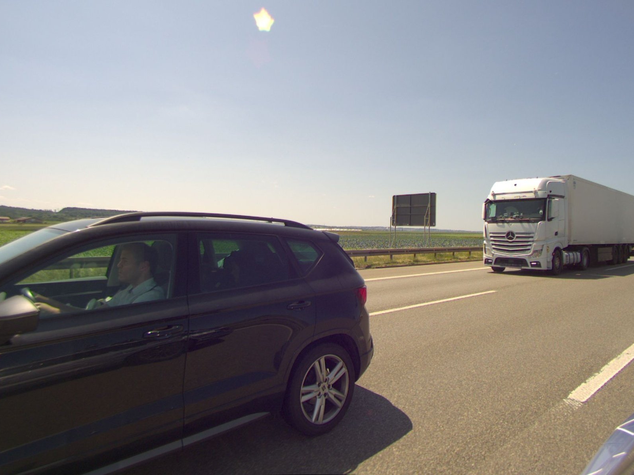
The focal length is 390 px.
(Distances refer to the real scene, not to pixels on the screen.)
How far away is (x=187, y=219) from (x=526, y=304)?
7642mm

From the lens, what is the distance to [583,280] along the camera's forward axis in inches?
514

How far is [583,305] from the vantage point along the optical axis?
8.42m

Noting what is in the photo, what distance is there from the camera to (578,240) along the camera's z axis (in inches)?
656

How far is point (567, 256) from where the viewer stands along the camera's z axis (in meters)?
16.1

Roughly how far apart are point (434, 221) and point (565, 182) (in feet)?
28.8

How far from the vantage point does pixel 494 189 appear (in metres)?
16.8

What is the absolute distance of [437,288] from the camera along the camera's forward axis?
35.4ft

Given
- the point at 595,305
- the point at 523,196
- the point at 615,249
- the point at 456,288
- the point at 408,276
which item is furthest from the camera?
the point at 615,249

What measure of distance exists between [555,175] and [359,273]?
32.0ft

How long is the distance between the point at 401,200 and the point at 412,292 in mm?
16760

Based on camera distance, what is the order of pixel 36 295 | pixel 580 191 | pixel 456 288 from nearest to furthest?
pixel 36 295 < pixel 456 288 < pixel 580 191

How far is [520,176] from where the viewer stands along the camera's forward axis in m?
16.2

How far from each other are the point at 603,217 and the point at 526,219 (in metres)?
7.03

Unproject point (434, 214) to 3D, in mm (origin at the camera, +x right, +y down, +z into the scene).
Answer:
(7216, -1344, 24195)

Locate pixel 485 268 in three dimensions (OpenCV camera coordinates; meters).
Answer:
(7.42, 1.33, 17.43)

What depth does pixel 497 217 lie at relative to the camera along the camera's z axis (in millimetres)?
16347

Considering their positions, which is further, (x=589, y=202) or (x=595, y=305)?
(x=589, y=202)

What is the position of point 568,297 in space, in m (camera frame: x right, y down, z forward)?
(5.99, 1.38, 9.43)

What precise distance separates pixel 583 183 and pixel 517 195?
3959mm

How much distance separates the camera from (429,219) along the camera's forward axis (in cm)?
2444

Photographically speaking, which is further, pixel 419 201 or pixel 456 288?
pixel 419 201

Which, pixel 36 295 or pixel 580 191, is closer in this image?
pixel 36 295
